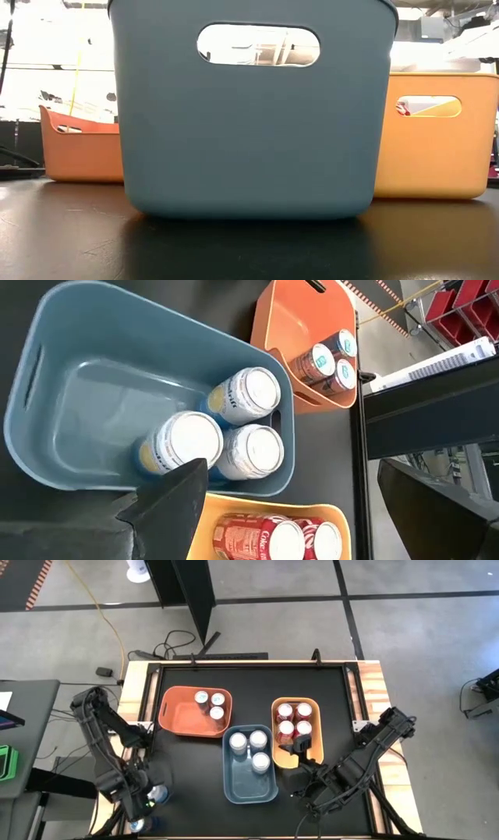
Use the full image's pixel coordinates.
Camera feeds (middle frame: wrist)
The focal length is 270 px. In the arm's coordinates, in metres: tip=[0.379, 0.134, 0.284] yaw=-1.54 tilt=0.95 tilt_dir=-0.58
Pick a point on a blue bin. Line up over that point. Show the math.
Blue bin: at (74, 374)
Going straight down, the gripper lands at: (130, 505)
Offset right in the image ≈ -0.088 m
Offset up in the image ≈ 0.141 m
Image right, in the arm's axes = (cos(yaw), sin(yaw)) = (cos(-1.54), sin(-1.54)) = (0.031, -1.000)
Image up, in the arm's axes = (-sin(yaw), cos(yaw)) = (1.000, 0.031)
Move = offset right * image right + offset up * image up = -0.088 * (0.031, -1.000) + 0.141 * (1.000, 0.031) = (0.138, 0.092) m
Target = tip + move = (0.379, 0.134) + (0.138, 0.092) = (0.517, 0.226) m
Length of the move = sqrt(0.138^2 + 0.092^2) = 0.166 m
Lined up to begin with (within 0.02 m)? 0.166 >= 0.02, so no
